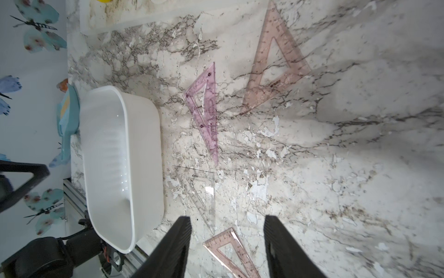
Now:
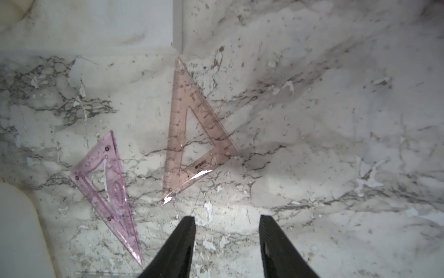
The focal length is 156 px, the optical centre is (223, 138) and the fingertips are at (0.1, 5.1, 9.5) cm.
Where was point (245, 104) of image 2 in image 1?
[323, 29]
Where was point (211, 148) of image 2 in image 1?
[287, 70]
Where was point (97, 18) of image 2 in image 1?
out of view
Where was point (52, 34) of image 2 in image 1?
out of view
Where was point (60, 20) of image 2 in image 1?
out of view
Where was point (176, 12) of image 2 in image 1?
out of view
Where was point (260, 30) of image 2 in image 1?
out of view
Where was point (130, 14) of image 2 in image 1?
out of view
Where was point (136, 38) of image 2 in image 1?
out of view
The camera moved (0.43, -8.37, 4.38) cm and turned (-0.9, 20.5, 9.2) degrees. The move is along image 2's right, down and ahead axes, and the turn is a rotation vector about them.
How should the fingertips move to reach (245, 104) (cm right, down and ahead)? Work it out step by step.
Match in image 1: (323, 29)
Lens distortion: small, but non-square pixels can throw off triangulation
Depth by eye ~ 12.3 cm
Right of the camera ~ 1.8 cm
Down from the camera ~ -2.5 cm
Offset = (right, down, depth) - fingertips = (1.8, -2.5, 12.3) - (0.1, 5.1, 9.5) = (1.7, -7.6, 2.8) cm
Would the fingertips close on that exact spot? no
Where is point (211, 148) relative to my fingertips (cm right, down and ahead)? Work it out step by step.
Match in image 1: (287, 70)
Lens distortion: small
Without the rotation = (287, 70) rotated by (0.9, -20.5, -9.2) degrees = (217, 67)
Parallax in y = 67 - 148 = -81 px
Pixels from centre = 67 - 138 = -71 px
Depth = (focal length * move down - pixels from centre * move ahead) / parallax = (156 * (-8.37) - (-71) * 4.38) / (-81) = (-1305.72 - (-310.98)) / (-81) = -994.74 / (-81) = 12.3 cm
Right of the camera = (x - centre x) * depth / focal length = (211 - 223) * 12.3 / 156 = -0.9 cm
Down from the camera = (y - centre y) * depth / focal length = (148 - 138) * 12.3 / 156 = 0.8 cm
Offset = (right, down, depth) - fingertips = (-0.9, 0.8, 12.3) - (0.1, 5.1, 9.5) = (-1.0, -4.3, 2.8) cm
Would the fingertips close on that exact spot? no
